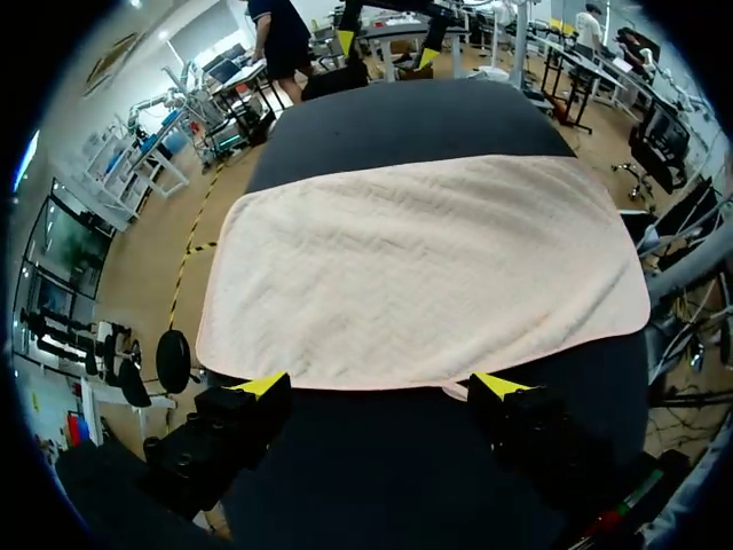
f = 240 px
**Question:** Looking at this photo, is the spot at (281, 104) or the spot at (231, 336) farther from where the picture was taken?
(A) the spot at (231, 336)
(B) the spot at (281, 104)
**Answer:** B

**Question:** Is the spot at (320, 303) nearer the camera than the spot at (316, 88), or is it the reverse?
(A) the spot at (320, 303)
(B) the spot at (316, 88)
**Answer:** A

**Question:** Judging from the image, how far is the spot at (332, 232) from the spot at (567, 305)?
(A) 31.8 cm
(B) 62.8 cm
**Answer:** A

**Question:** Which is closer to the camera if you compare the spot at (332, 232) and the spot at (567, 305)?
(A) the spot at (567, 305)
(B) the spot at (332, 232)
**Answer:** A

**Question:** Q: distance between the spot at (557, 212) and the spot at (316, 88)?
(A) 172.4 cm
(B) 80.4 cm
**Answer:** A

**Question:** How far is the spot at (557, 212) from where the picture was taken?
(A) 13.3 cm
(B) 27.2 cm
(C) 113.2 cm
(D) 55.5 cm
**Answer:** B

